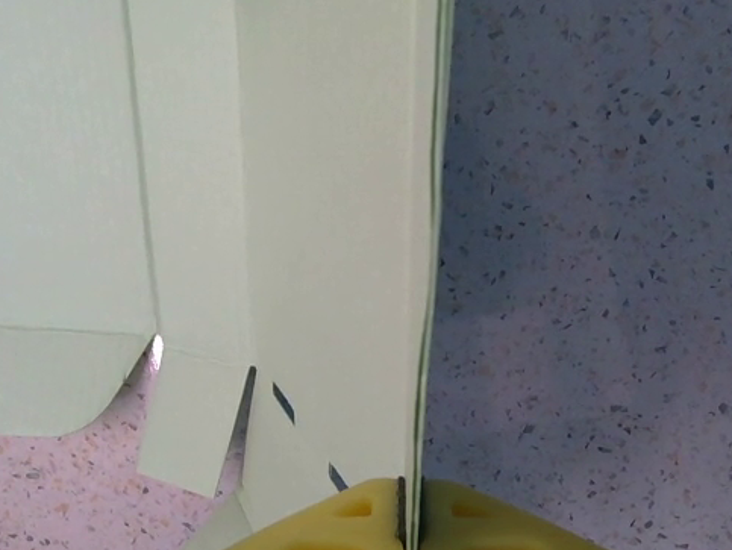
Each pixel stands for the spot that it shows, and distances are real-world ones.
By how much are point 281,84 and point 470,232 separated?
7.8 cm

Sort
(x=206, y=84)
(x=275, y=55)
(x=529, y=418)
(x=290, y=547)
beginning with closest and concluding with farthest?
1. (x=290, y=547)
2. (x=275, y=55)
3. (x=206, y=84)
4. (x=529, y=418)

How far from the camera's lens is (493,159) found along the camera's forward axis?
189 mm

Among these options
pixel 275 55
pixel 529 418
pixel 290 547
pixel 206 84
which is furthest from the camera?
pixel 529 418

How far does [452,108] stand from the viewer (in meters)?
0.188

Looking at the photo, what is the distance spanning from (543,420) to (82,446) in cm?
16.9

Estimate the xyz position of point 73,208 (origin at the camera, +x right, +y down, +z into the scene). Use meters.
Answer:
(-0.096, -0.022, 0.201)

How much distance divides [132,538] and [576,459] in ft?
0.560

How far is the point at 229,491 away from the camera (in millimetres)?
223

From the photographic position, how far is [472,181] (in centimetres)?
19.1

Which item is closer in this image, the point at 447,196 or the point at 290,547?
the point at 290,547

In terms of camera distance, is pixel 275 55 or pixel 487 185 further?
pixel 487 185

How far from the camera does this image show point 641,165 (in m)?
0.185

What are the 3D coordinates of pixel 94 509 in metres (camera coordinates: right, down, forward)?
(-0.103, 0.090, 0.230)

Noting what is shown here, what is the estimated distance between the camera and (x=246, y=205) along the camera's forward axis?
0.188 m

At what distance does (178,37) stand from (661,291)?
173 millimetres

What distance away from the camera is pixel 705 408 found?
0.197 meters

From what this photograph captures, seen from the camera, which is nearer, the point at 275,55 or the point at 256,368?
the point at 275,55

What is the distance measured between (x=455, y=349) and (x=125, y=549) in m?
0.151

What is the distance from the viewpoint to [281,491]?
0.581ft

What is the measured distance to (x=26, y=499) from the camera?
23.2cm

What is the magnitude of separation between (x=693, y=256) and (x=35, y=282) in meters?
0.223

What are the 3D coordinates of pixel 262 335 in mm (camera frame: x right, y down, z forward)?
(-32, 19, 188)
